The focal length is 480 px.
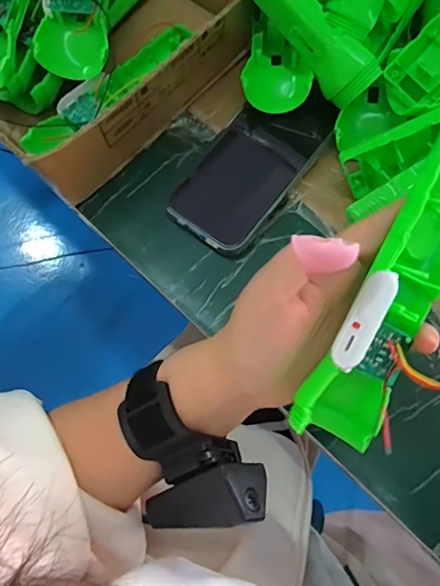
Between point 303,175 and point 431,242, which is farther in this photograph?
point 303,175

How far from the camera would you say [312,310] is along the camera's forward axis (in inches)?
9.26

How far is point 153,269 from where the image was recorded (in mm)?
359

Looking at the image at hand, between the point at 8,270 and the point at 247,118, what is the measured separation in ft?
3.09

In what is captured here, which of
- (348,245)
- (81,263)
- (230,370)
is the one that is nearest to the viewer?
(348,245)

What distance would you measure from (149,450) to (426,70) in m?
0.30

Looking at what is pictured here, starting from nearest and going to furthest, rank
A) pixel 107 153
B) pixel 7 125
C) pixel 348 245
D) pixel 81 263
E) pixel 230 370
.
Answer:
pixel 348 245
pixel 230 370
pixel 107 153
pixel 7 125
pixel 81 263

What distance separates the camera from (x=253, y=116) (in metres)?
0.38

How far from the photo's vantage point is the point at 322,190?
36.6 centimetres

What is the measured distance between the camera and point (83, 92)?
0.37m

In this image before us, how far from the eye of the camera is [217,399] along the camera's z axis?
0.25 m

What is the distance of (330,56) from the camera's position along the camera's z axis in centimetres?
32.3

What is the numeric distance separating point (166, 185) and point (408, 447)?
0.834ft

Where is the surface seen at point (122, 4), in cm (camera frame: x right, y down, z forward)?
(-8.3, -24.6, 40.0)

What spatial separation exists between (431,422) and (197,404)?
15.8cm

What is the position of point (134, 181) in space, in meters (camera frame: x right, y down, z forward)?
(-0.069, -0.090, 0.383)

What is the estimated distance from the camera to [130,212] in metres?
0.37

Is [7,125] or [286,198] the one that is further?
[7,125]

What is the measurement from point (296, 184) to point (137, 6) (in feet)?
0.74

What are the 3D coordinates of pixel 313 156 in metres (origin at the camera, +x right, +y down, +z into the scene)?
(0.071, -0.104, 0.360)

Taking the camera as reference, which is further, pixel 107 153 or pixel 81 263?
pixel 81 263

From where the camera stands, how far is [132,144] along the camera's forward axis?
0.37 m

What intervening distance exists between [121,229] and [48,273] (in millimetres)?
879
